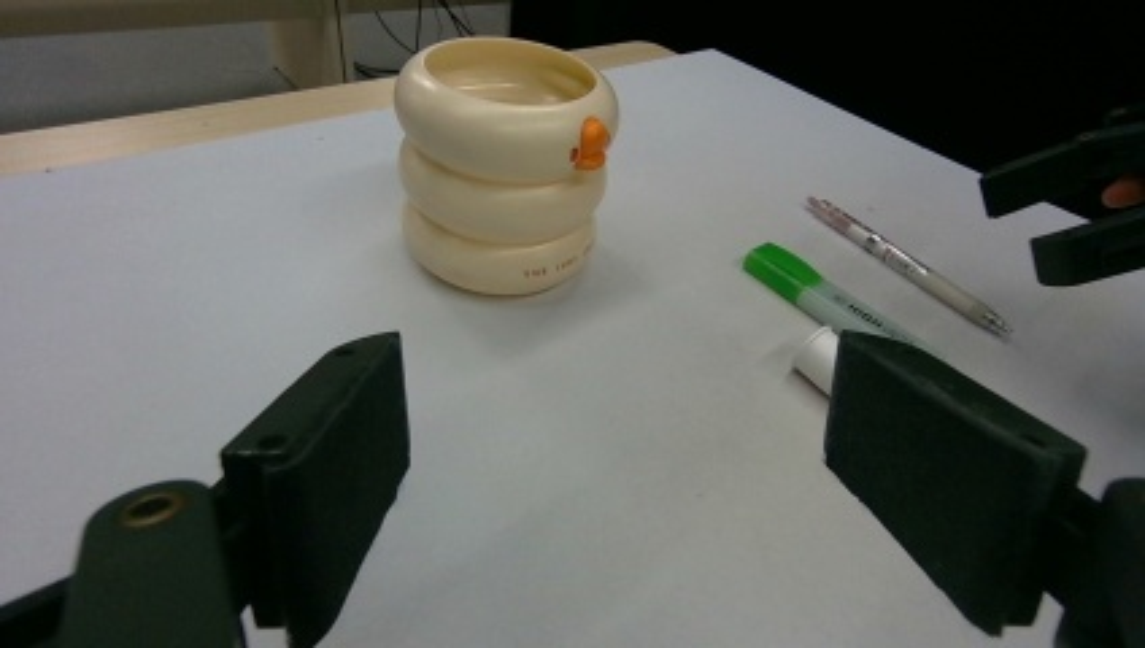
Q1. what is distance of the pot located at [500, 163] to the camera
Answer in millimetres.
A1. 243

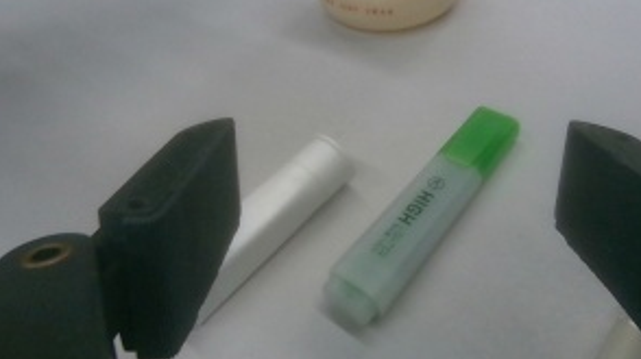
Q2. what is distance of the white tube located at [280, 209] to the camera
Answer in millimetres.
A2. 192

